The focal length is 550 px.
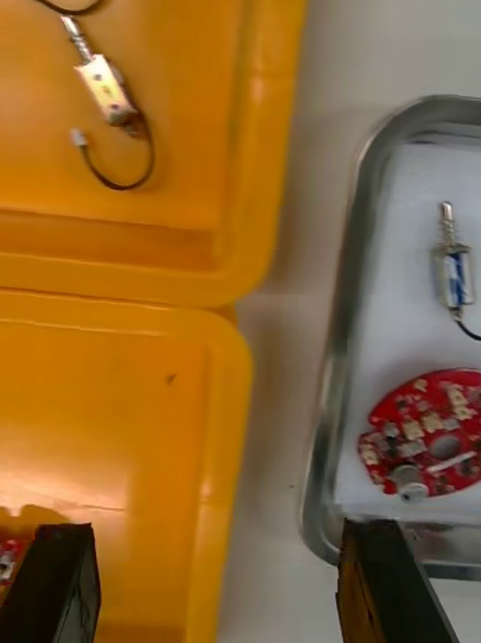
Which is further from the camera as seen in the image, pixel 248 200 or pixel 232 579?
pixel 232 579

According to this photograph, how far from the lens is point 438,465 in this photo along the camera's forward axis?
1.065 feet

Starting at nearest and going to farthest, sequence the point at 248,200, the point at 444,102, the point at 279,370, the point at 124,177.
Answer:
the point at 248,200 → the point at 444,102 → the point at 124,177 → the point at 279,370

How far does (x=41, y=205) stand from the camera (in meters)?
0.273

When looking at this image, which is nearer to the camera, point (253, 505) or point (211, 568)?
point (211, 568)

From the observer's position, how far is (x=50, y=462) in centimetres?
32.3

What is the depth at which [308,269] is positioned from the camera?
29.3cm

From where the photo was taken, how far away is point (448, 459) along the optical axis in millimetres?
323

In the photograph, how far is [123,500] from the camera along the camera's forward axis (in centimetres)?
33.4

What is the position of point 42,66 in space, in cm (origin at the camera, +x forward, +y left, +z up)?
(25.0, 9.5, 12.2)

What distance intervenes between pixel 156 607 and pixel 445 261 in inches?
11.00

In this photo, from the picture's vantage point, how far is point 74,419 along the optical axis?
1.031ft

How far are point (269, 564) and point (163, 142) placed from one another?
10.43 inches

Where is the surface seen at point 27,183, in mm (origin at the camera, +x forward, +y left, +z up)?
(269, 108, 70)

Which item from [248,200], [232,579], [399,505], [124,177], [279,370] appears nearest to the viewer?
[248,200]

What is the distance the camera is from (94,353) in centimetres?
30.1

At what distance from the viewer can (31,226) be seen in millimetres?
263

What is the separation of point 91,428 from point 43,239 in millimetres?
124

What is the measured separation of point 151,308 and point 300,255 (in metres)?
0.099

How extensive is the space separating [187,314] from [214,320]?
0.011 meters

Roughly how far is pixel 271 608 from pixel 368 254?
243 mm

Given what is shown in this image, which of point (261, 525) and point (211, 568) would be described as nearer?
point (211, 568)

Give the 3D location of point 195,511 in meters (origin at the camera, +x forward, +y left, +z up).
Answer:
(0.266, 0.021, -0.090)
